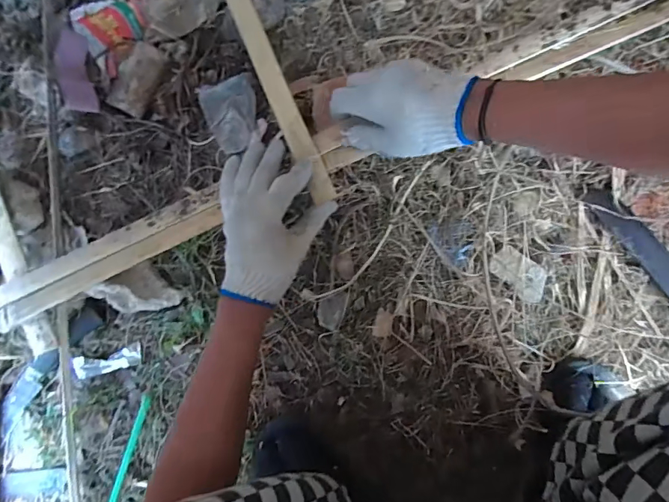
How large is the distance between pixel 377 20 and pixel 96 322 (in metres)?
0.53

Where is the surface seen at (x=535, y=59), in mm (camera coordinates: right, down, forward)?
(220, -209, 458)

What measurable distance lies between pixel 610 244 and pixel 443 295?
0.20 m

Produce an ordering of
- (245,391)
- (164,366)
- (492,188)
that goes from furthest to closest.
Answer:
(164,366) → (492,188) → (245,391)

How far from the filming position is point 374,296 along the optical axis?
0.52m

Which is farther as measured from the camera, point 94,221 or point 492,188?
point 94,221

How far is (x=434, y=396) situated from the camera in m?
0.51

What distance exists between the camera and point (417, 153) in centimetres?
42.9

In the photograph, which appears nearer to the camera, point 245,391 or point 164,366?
point 245,391

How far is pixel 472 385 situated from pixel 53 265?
530 mm

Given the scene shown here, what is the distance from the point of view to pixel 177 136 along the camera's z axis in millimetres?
565

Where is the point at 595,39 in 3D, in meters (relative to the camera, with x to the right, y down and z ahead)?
(0.283, -0.230, 0.454)

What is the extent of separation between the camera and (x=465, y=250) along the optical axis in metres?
0.51

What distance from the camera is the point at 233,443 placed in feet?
1.34

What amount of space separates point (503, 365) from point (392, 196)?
9.44 inches

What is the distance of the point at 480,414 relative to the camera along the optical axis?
50.3 cm

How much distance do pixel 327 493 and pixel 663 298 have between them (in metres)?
0.43

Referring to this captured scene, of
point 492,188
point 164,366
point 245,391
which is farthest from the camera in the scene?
point 164,366

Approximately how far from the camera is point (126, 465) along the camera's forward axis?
53.5 centimetres

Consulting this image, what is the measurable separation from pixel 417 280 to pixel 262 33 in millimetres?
338

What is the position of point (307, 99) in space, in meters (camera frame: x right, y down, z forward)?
(-0.034, -0.195, 0.549)

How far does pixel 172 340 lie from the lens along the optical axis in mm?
543

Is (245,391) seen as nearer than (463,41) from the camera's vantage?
Yes
